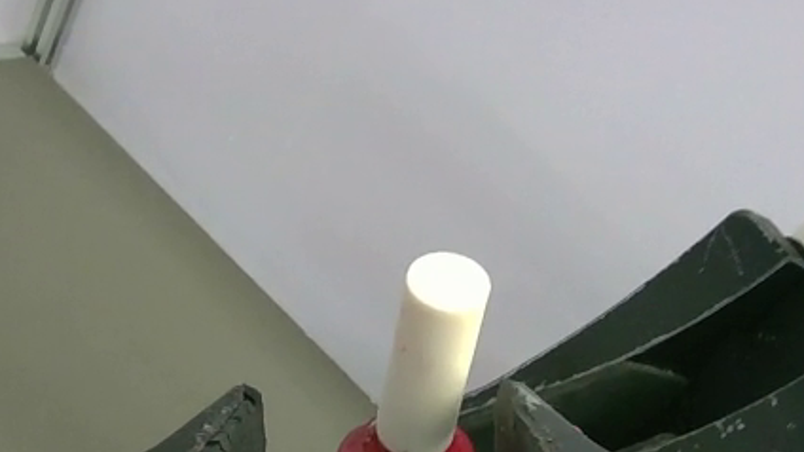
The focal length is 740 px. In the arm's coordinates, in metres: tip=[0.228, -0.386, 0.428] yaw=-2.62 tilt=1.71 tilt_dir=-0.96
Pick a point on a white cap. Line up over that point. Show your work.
White cap: pixel (433, 344)
Where the gripper would land: (376, 400)
Offset right in the image ~ -0.002 m
Offset up in the image ~ -0.006 m (measured parallel to the ground, though from here the point appears above the landing spot)
Image right, in the arm's axes = (cos(yaw), sin(yaw)) = (cos(-2.62), sin(-2.62)) = (-0.867, -0.498)
Image up, in the arm's axes = (-sin(yaw), cos(yaw)) = (0.498, -0.867)
Move = offset right * image right + offset up * image up = -0.002 * (-0.867, -0.498) + (-0.006) * (0.498, -0.867) = (-0.001, 0.006) m
New position = tip + move = (0.228, -0.386) + (-0.001, 0.006) = (0.227, -0.380) m
Distance to move = sqrt((-0.001)**2 + 0.006**2) = 0.006 m
Lined up before moving (within 0.02 m)? 0.006 < 0.02, so yes
